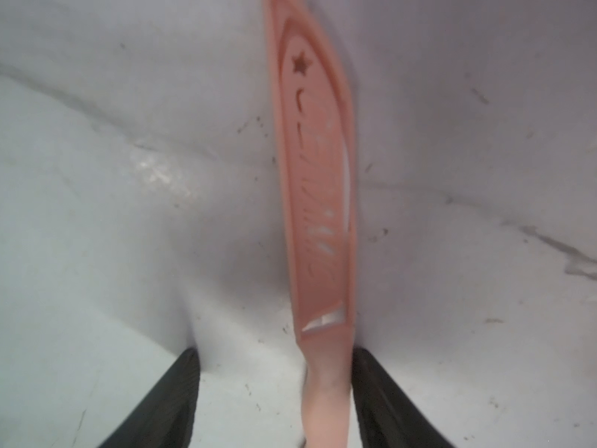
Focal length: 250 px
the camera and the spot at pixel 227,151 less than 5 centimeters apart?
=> Nope.
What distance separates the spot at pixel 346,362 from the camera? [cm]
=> The spot at pixel 346,362 appears at a camera distance of 9.2 centimeters.
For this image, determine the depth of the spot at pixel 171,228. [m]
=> The spot at pixel 171,228 appears at a camera distance of 0.071 meters.
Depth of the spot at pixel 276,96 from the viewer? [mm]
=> The depth of the spot at pixel 276,96 is 59 millimeters.
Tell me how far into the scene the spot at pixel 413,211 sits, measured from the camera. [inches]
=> Looking through the camera, the spot at pixel 413,211 is about 2.9 inches away.
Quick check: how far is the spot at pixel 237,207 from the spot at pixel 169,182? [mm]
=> Measured point to point, the spot at pixel 237,207 and the spot at pixel 169,182 are 19 millimeters apart.
